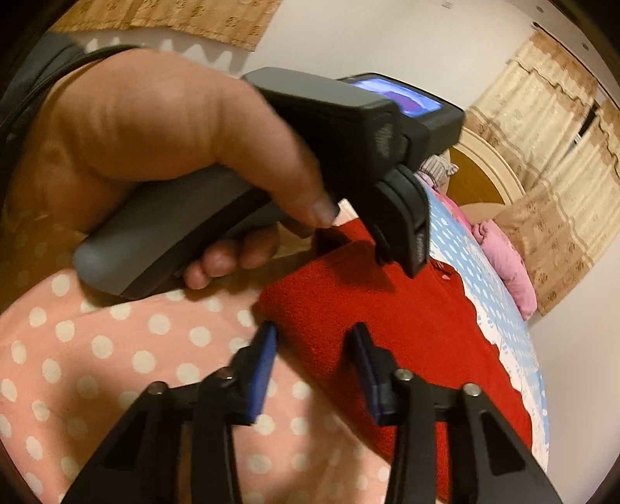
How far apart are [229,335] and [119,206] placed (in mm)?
71

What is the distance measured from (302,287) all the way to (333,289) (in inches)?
0.71

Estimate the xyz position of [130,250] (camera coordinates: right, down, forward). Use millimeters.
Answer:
(-64, -6, 65)

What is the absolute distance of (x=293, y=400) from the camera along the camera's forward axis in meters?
0.096

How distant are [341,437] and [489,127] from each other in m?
1.904

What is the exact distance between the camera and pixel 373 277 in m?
0.148

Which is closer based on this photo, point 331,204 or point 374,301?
point 331,204

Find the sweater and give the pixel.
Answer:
(407, 333)

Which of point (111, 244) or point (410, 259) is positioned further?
point (410, 259)

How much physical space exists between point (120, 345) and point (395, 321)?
0.473 ft

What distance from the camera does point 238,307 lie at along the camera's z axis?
0.108 meters

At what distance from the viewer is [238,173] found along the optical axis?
0.071 m

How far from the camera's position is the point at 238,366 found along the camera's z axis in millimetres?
80

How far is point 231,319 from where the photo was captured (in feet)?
0.334

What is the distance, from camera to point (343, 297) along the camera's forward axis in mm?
127

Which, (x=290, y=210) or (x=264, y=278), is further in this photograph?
(x=264, y=278)

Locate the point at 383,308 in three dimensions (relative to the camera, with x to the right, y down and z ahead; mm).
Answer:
(43, 25, 140)

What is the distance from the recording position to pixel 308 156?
0.244 feet
